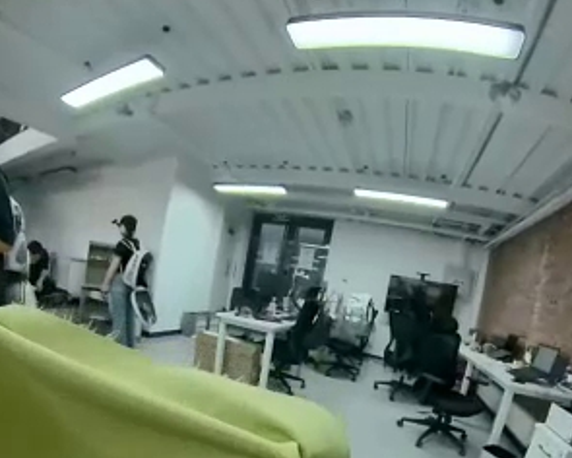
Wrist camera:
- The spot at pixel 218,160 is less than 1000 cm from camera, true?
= yes
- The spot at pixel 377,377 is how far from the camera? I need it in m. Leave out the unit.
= 3.50
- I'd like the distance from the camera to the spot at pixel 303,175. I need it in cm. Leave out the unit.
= 443
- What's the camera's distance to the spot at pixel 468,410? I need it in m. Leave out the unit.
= 1.66
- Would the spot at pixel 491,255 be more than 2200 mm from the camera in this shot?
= yes
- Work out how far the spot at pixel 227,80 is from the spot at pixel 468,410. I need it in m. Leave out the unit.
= 3.42
